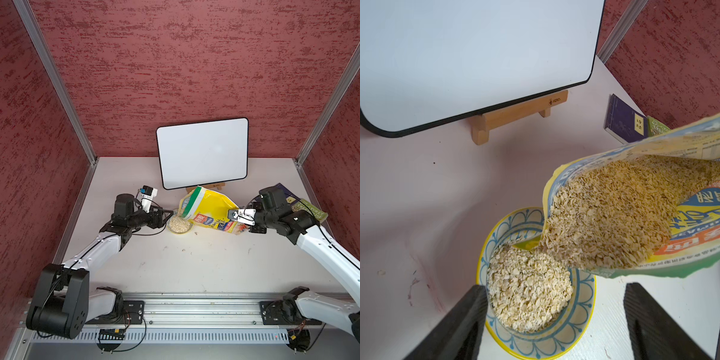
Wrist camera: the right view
Question: If I wanted my jaws lined up with the easel near (518, 114), how far would I slide sideways? In centimeters, please.
Answer: left by 5.2 centimetres

Question: How far does the easel near (518, 114) lie from the point of view of this shot? In centimeters, please.
Answer: ~28.5 centimetres

